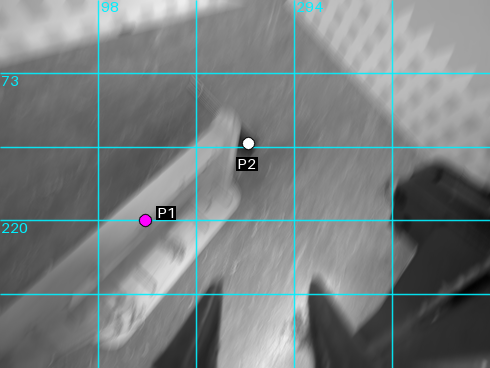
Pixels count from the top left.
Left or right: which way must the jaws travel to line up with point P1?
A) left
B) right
A

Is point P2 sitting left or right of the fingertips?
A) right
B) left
B

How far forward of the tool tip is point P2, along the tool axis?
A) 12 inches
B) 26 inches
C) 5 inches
A

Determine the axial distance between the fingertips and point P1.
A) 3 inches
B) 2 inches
A

